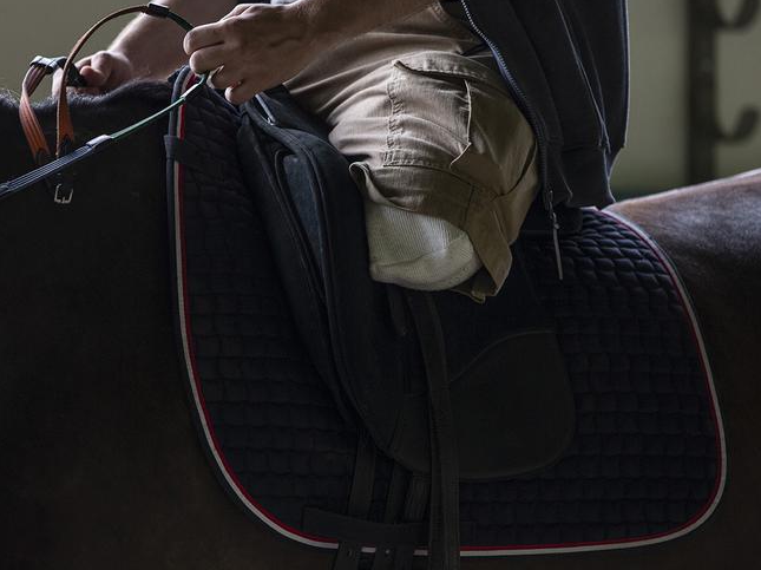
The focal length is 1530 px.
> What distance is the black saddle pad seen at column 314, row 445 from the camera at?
1.72 m
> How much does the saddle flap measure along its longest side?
0.38 m
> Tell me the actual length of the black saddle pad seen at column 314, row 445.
0.67 m
